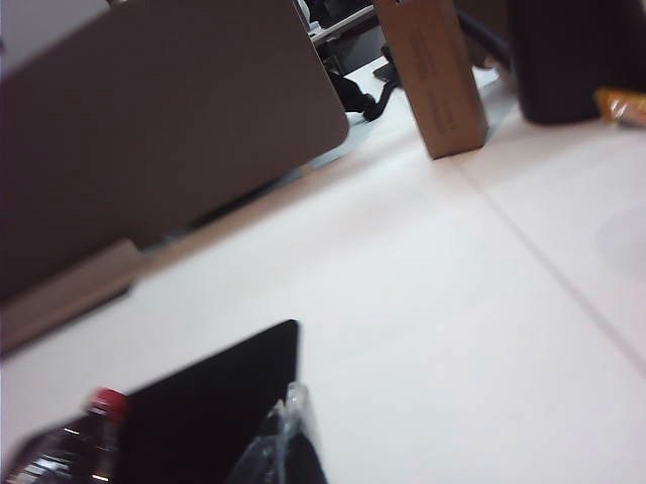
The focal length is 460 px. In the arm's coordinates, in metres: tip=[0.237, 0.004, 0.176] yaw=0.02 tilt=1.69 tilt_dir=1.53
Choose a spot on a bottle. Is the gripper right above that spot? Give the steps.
Bottle: at (77, 453)
Where the gripper would land: below the picture
Error right in the picture ≈ -0.263 m
Error up in the picture ≈ 0.180 m
Picture right, in the arm's axes = (cos(yaw), sin(yaw)) = (cos(0.02), sin(0.02)) = (1.000, 0.020)
Picture up, in the arm's axes = (-sin(yaw), cos(yaw)) = (-0.020, 1.000)
Move = error right × picture right + error up × picture up = -0.263 × (1.000, 0.020) + 0.180 × (-0.020, 1.000) = (-0.267, 0.175) m
New position = tip + move = (0.237, 0.004) + (-0.267, 0.175) = (-0.030, 0.179) m
Distance to move = √((-0.267)² + 0.175²) = 0.319 m
Lined up (within 0.02 m)? 0.319 ≥ 0.02, so no
